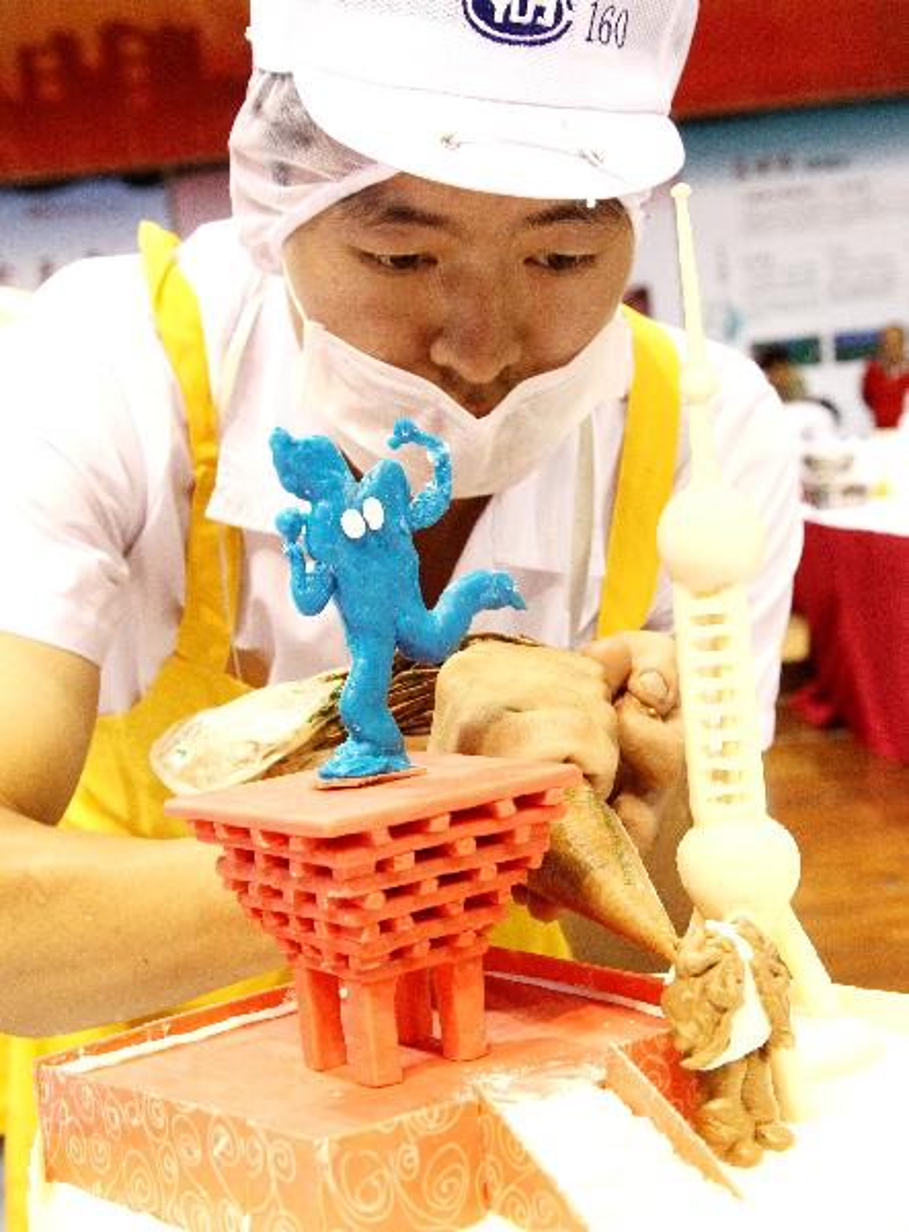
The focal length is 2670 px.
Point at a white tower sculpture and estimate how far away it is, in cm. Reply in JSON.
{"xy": [727, 684], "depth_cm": 104.9}
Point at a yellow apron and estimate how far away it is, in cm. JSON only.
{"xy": [626, 543], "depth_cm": 155.2}
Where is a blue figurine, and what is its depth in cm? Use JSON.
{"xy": [374, 580], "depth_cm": 102.3}
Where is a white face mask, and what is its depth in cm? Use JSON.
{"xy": [472, 442], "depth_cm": 132.9}
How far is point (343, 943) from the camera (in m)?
0.994
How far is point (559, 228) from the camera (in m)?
1.245
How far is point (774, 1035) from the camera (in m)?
1.034
